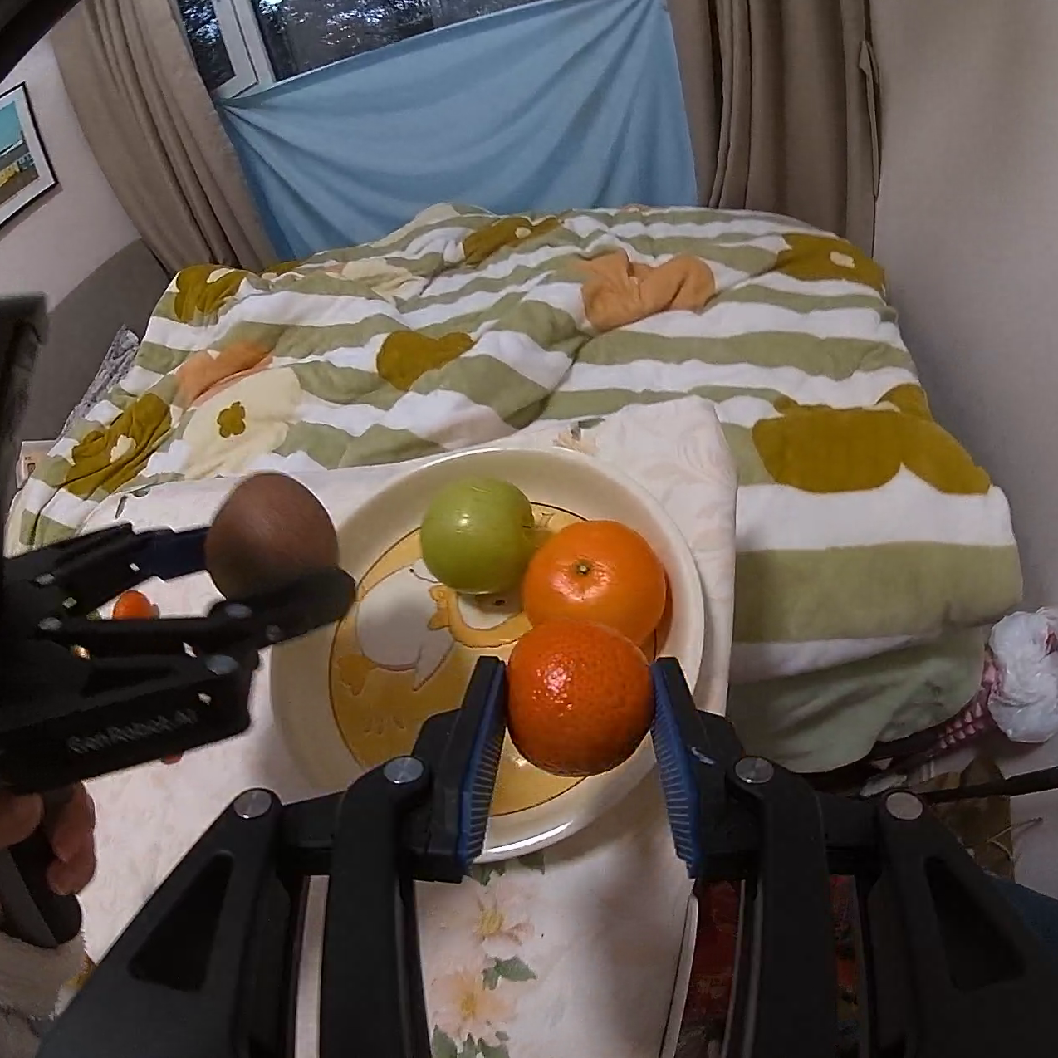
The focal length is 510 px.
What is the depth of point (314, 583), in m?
0.146
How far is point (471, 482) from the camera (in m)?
0.227
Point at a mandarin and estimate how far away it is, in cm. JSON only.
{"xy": [580, 684], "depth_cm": 10.4}
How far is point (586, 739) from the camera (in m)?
0.102
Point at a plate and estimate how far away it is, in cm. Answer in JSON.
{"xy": [358, 684], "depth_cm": 22.9}
